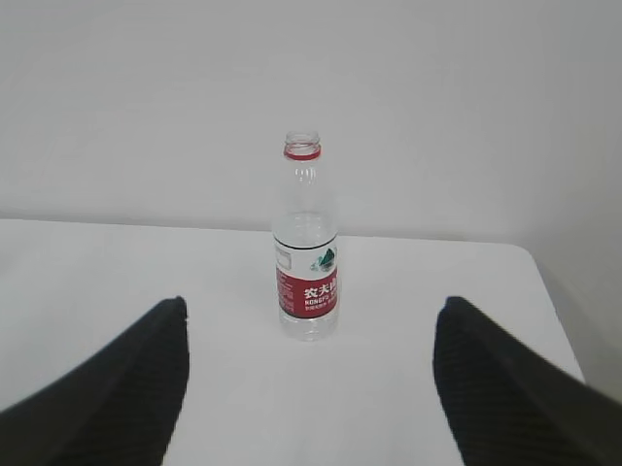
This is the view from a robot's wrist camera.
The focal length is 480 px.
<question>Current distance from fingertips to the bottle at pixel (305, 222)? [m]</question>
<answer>Measured from the fingertips, the bottle at pixel (305, 222) is 0.304 meters away.</answer>
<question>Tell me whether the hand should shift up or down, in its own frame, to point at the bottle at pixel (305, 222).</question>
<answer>In the gripper's frame, the vertical direction toward the bottle at pixel (305, 222) is down.</answer>
